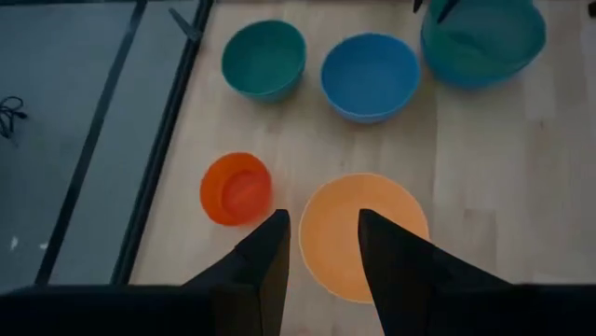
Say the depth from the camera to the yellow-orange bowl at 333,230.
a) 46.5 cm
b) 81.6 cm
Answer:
a
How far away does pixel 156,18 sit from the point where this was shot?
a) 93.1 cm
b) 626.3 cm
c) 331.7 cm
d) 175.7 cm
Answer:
d
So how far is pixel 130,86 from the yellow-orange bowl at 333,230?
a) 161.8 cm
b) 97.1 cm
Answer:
a
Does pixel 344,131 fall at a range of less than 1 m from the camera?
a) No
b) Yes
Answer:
b
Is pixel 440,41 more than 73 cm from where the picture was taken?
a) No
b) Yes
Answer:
a
